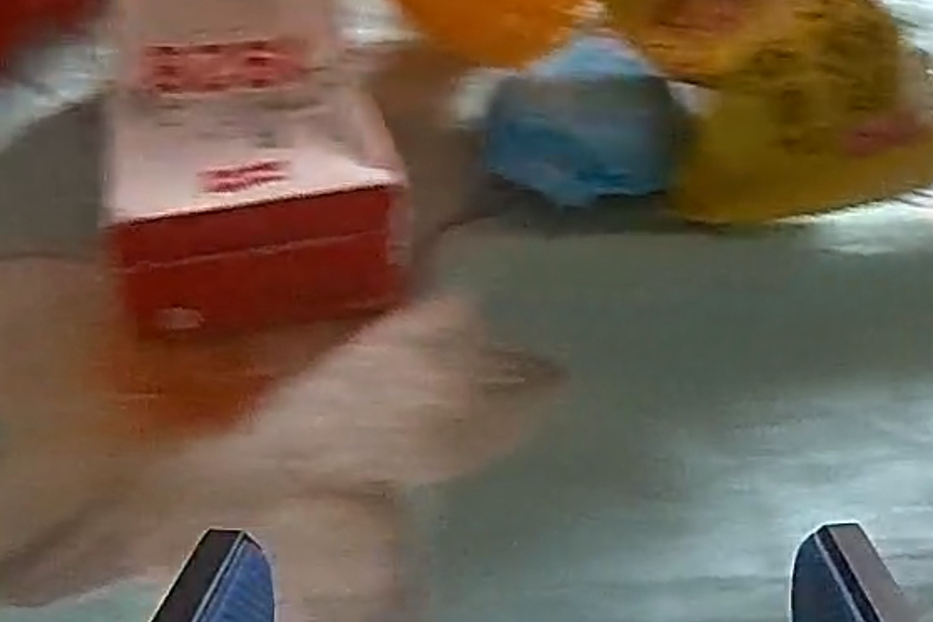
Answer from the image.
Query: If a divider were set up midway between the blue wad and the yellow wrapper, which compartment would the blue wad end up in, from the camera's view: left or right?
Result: left
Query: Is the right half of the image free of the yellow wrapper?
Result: no
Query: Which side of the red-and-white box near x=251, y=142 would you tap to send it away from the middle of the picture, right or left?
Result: right
